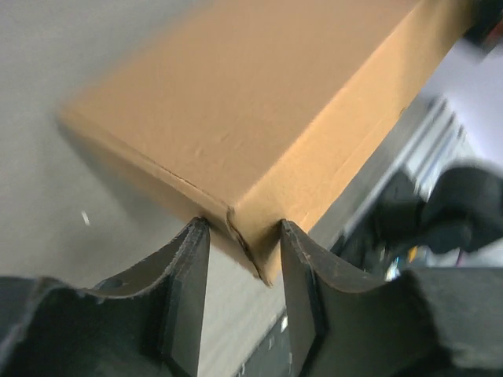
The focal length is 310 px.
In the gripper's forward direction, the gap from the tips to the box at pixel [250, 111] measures 4.9 centimetres.
